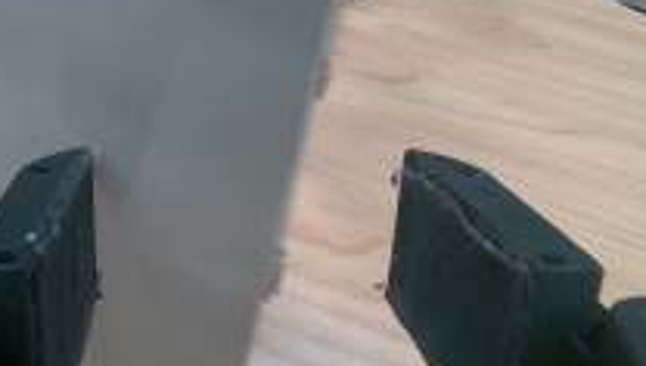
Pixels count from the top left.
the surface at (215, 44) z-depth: 0.090 meters.
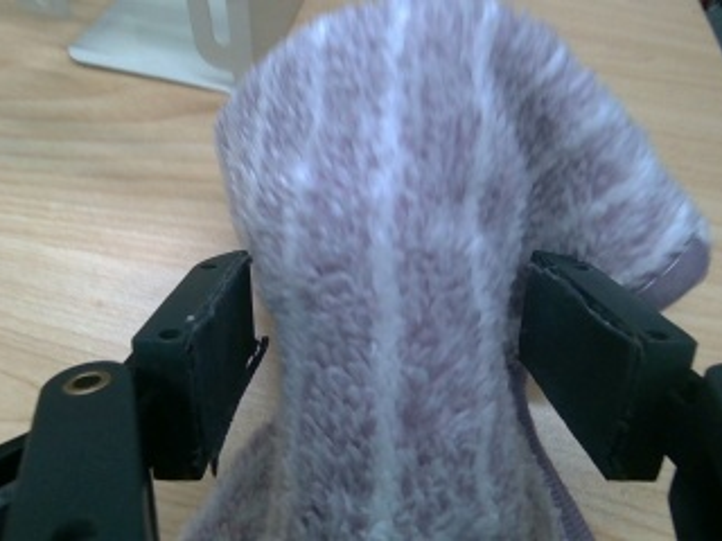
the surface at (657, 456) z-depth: 0.069 meters.
